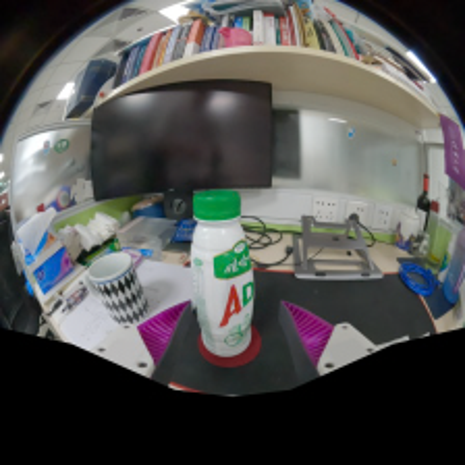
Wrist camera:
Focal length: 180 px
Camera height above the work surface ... 9 in
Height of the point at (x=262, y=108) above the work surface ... 15 in
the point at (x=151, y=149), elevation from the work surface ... 11 in
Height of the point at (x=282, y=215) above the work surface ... 2 in
